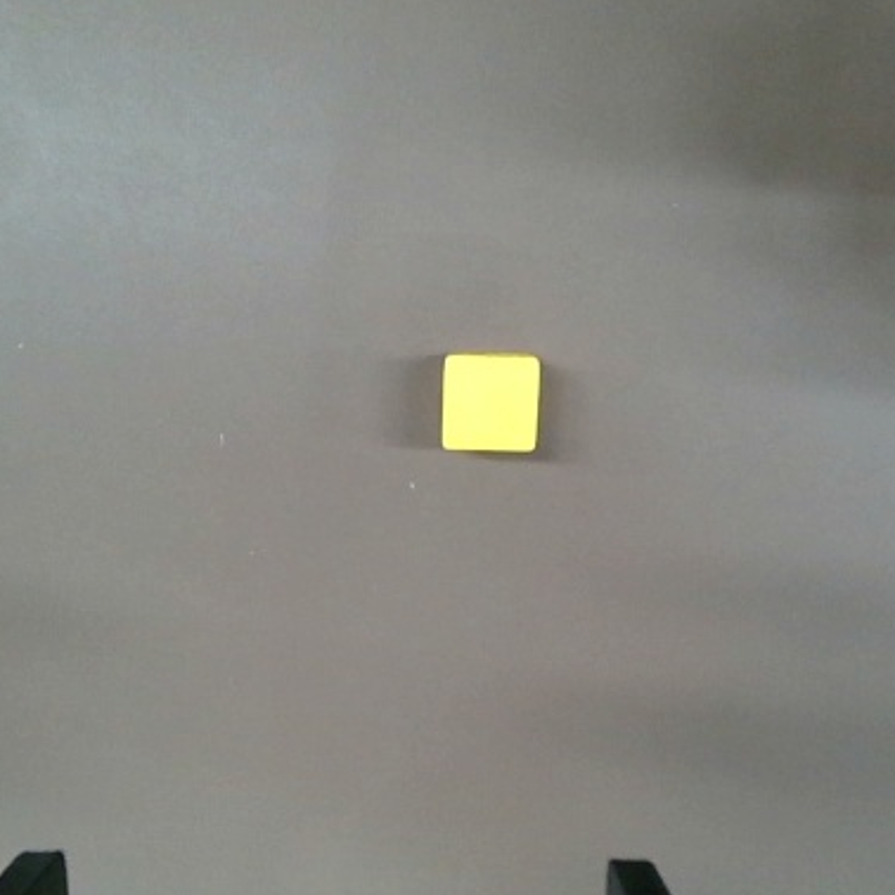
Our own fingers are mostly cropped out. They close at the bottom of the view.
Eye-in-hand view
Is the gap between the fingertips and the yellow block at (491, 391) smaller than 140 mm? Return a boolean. false
